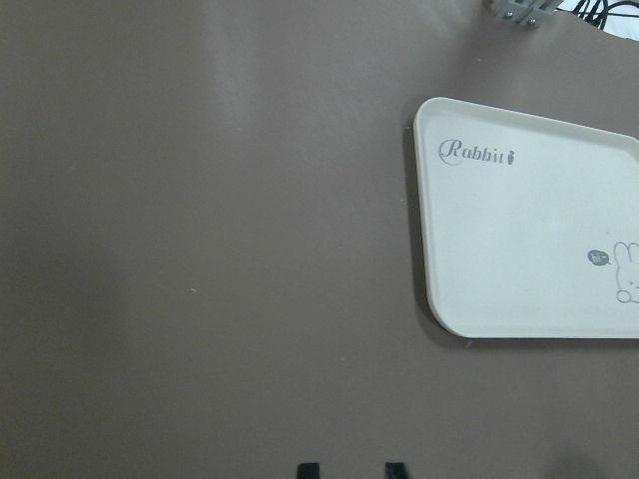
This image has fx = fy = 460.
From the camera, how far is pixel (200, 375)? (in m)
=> Approx. 0.302 m.
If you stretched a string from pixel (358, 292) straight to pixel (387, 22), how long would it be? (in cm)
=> Approx. 27.5 cm.
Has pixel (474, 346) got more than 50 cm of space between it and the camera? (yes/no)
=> No.
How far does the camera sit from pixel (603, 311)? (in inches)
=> Approx. 17.2 in.
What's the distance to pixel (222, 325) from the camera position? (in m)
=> Approx. 0.316 m.
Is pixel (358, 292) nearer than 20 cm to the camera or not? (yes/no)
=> No.
